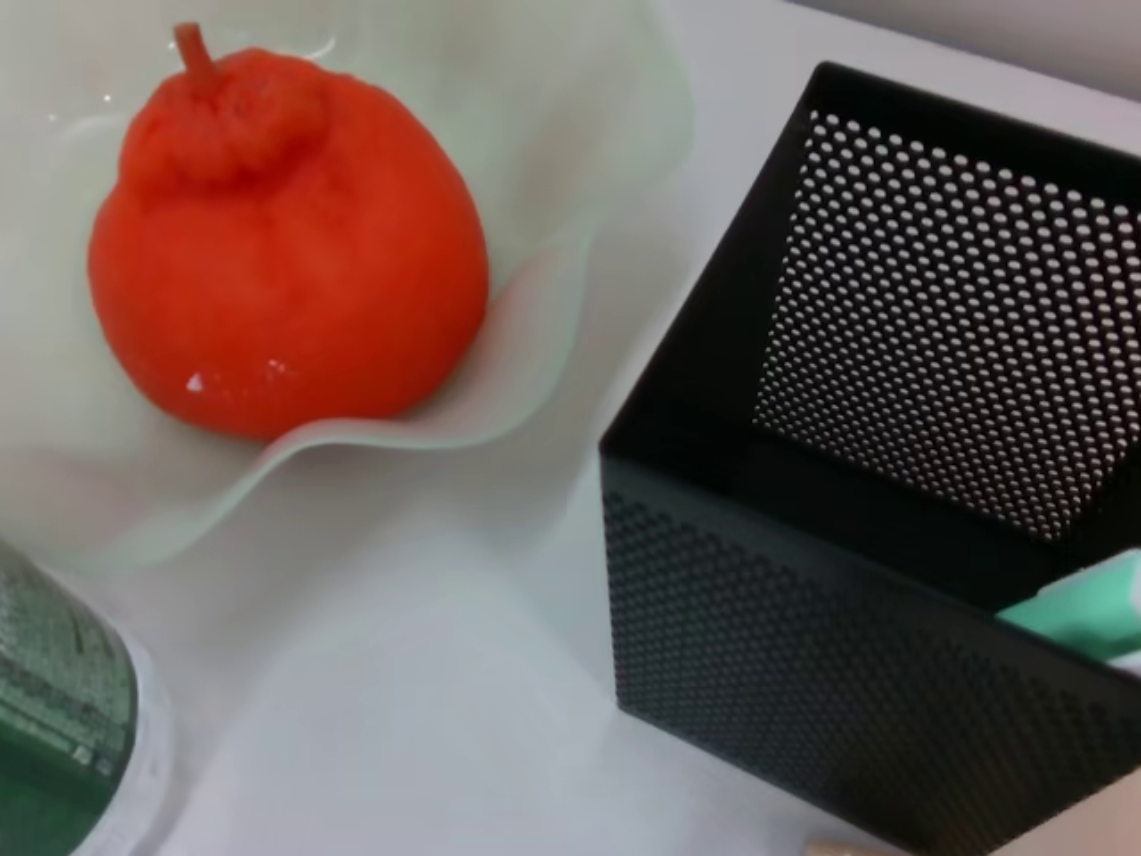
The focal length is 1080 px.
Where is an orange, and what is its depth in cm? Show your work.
Pixel: (286, 270)
Endpoints: (112, 192), (479, 327)
Size in pixels = √((479 - 112)² + (327 - 192)²) = 391 px
Physical size ≈ 8.0 cm
Distance from the camera = focal length · physical size / size in pixels = 1080 · 8.0 / 391 = 22.1 cm
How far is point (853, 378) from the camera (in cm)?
20.8
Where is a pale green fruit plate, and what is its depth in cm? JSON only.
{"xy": [535, 304], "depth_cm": 22.1}
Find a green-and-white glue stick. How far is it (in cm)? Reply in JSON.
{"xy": [1077, 616], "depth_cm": 11.8}
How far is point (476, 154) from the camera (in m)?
0.288
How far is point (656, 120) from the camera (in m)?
0.233
